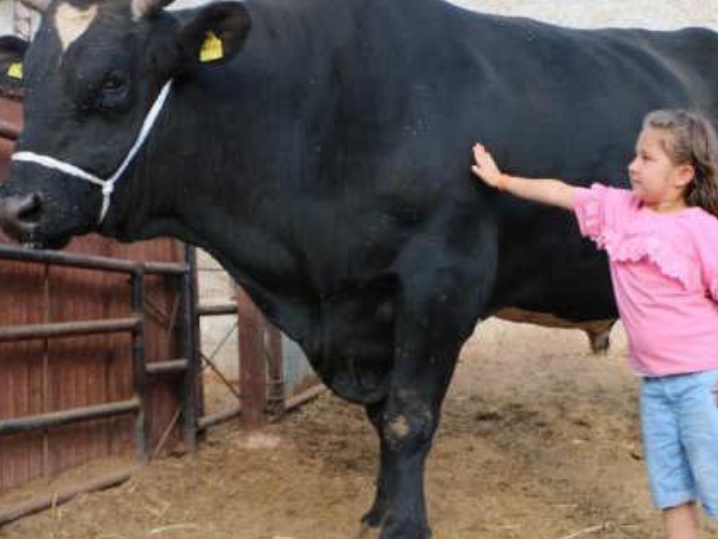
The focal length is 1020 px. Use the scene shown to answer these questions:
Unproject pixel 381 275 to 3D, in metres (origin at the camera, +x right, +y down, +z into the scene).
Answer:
(0.08, 0.02, 3.72)

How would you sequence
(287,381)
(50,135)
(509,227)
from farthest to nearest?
(287,381)
(509,227)
(50,135)

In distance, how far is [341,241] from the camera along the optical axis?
3.72 meters

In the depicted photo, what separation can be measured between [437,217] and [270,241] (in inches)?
24.7

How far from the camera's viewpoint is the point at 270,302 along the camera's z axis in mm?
3954

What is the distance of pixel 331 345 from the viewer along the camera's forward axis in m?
3.87

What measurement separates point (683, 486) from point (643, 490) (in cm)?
145

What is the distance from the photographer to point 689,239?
3.04m

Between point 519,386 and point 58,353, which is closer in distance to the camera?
point 58,353

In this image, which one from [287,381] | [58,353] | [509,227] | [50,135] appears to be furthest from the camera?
[287,381]

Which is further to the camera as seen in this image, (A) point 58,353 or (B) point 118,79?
(A) point 58,353

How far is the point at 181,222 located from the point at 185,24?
731 millimetres

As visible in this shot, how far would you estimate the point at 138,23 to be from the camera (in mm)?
3541

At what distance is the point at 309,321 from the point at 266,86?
892 mm

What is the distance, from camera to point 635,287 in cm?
313

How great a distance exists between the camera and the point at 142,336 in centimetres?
519

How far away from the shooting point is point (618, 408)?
242 inches

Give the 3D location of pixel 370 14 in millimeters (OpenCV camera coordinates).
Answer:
(48, -986, 3994)

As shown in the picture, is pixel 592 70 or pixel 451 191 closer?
pixel 451 191

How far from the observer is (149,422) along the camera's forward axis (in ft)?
17.4

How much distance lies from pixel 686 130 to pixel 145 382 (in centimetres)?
316

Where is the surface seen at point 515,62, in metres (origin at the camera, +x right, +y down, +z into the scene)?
(0.66, -0.87, 4.28)

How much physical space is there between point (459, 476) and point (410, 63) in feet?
6.41
